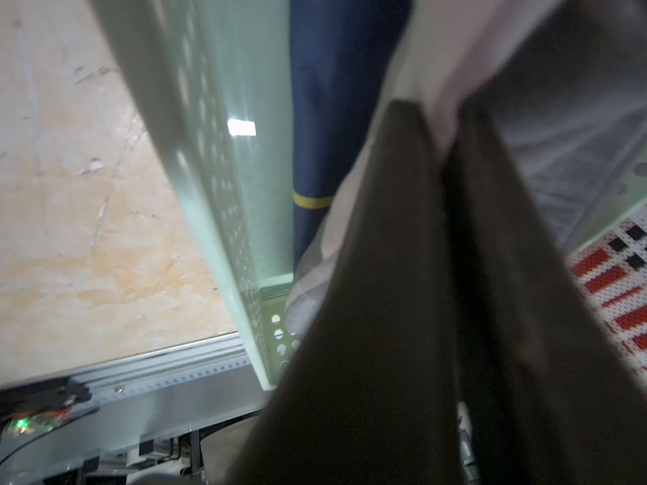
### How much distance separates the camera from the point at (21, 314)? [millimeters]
That's 193 millimeters.

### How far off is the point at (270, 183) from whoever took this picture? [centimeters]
Its depth is about 17 centimeters.

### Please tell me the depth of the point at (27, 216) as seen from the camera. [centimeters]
14 centimeters from the camera.

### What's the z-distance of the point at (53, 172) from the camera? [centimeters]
It's roughly 13 centimeters from the lens.

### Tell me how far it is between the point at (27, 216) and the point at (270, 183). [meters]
Just about 0.13 meters.

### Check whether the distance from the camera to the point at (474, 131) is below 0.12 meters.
yep

